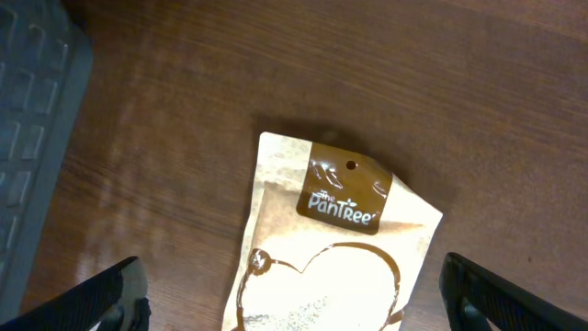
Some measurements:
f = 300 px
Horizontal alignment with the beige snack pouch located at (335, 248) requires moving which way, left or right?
Right.
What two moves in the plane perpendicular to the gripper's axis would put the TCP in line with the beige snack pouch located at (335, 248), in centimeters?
Right: 3.4 centimeters and down: 9.8 centimeters.
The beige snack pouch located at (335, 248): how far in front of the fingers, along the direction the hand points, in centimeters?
12.1 centimeters.
